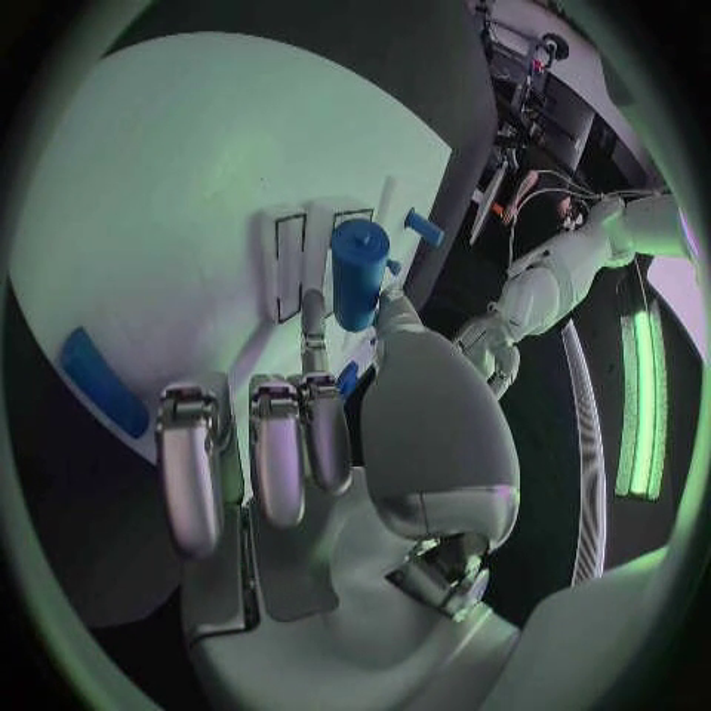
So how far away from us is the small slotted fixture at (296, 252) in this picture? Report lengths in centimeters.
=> Somewhere near 10.2 cm.
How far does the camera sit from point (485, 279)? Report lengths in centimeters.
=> The depth is 138.8 cm.
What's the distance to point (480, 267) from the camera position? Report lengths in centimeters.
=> I'd estimate 141.8 cm.
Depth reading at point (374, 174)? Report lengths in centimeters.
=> Maybe 13.0 cm.
